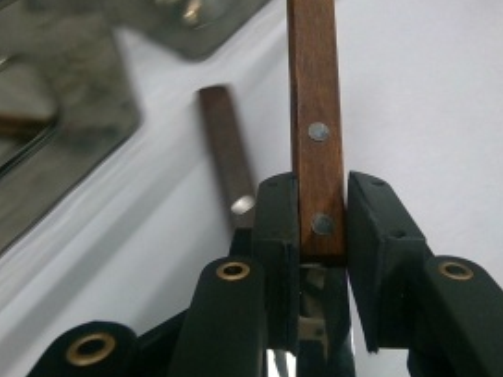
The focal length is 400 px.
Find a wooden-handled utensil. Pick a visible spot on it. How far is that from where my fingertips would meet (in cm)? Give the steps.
Where the fingertips would meet: pixel (319, 207), depth ~ 11.4 cm
Wooden-handled utensil: pixel (315, 117), depth ~ 10.7 cm
Ahead = object depth - fingertip depth = 10.7 - 11.4 = -0.7 cm
Right of the fingertips ~ -0.1 cm
Down from the fingertips ~ -2.5 cm
Straight-line distance = sqrt(ahead**2 + right**2 + down**2) = sqrt((-0.7)**2 + (-0.1)**2 + (-2.5)**2) = 2.6 cm
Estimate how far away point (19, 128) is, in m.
0.120
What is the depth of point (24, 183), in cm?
13.2
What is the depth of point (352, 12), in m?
0.227
